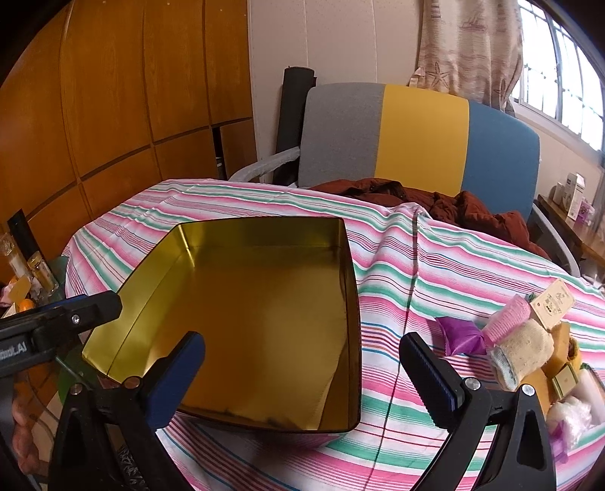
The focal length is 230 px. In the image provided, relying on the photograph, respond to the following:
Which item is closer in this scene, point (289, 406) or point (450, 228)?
point (289, 406)

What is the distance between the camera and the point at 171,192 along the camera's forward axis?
25.19 inches

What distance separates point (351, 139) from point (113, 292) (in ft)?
3.366

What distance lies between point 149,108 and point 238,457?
1.179 metres

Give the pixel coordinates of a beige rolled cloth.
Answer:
[522,353]

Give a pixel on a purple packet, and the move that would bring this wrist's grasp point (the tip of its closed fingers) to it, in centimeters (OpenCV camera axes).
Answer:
(459, 336), offset (16.3, 3.9, 6.3)

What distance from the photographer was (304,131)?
99.2 centimetres

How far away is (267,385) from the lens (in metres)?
0.195

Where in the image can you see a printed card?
[554, 302]

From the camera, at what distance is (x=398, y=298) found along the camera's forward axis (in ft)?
0.876

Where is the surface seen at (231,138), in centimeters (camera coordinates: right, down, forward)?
(-42.0, -76.4, 121.3)

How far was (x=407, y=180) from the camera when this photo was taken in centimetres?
85.4

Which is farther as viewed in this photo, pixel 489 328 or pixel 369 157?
pixel 369 157

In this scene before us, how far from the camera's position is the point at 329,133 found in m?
0.939

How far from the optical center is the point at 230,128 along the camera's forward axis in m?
1.172

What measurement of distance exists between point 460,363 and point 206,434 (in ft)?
0.866

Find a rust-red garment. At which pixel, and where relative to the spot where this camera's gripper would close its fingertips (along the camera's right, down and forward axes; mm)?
(454, 208), offset (510, -225, 513)

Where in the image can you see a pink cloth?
[507, 317]

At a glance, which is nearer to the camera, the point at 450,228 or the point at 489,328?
the point at 489,328

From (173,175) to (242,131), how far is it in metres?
0.589

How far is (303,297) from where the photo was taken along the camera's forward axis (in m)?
0.282

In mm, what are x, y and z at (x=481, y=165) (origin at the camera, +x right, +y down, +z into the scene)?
(725, -400, 662)
